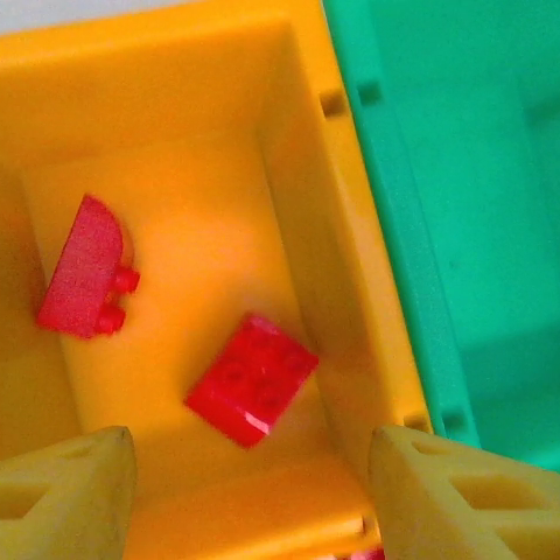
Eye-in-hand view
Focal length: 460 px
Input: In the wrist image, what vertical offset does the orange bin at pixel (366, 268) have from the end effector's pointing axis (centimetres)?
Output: up: 2.2
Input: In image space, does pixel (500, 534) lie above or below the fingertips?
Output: below
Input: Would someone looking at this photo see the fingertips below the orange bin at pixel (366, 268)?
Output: yes
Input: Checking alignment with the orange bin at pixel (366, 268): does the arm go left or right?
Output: right
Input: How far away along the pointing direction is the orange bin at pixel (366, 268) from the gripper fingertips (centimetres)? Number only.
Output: 4.0
